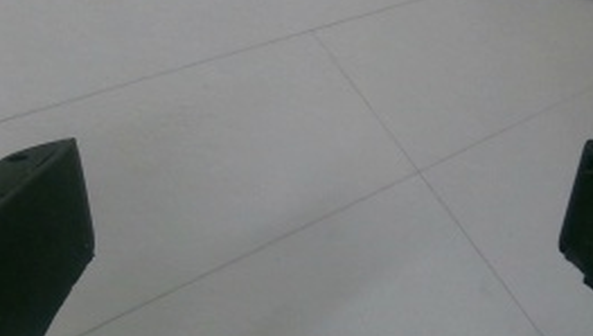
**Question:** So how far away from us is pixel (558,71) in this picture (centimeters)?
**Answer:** 27.5 centimeters

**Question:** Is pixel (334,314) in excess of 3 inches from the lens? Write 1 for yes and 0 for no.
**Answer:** 1

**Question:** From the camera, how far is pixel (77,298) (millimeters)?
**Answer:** 163 millimeters

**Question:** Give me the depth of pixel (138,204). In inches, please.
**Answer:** 7.3 inches

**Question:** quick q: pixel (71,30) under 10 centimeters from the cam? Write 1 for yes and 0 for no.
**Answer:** 0

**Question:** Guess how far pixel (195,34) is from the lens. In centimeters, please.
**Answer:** 23.8 centimeters

